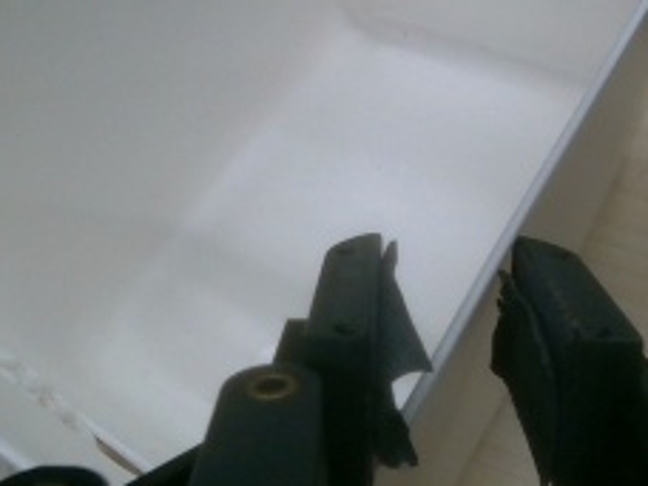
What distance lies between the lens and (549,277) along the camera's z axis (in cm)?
8.4

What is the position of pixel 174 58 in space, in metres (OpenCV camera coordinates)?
(-0.063, -0.079, 0.274)

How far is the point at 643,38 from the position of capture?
16.0 cm

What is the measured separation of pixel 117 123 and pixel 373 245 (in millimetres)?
197

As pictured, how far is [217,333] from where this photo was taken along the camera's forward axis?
26.3cm

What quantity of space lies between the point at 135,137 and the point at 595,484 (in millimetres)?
242

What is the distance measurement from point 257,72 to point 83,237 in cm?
11.1

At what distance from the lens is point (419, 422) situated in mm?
94

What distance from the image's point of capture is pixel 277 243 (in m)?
0.28

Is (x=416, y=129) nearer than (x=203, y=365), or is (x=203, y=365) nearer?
(x=203, y=365)

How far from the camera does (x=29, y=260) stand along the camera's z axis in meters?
0.26

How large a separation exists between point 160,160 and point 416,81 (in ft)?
0.42

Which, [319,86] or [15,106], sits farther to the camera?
[319,86]

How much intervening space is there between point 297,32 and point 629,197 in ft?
0.59

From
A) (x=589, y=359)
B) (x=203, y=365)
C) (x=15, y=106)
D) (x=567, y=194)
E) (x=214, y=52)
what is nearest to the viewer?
(x=589, y=359)

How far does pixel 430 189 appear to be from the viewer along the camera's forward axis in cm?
27.5

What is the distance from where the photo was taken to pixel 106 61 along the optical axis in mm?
253

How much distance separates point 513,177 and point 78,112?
18.2cm

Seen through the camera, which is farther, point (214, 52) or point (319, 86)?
point (319, 86)

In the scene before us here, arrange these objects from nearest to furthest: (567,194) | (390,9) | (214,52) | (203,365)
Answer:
(567,194) → (203,365) → (214,52) → (390,9)

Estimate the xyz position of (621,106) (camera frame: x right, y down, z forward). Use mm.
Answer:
(87, -40, 174)

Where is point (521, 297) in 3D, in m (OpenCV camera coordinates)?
(0.029, 0.008, 0.088)

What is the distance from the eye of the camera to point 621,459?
7.2cm
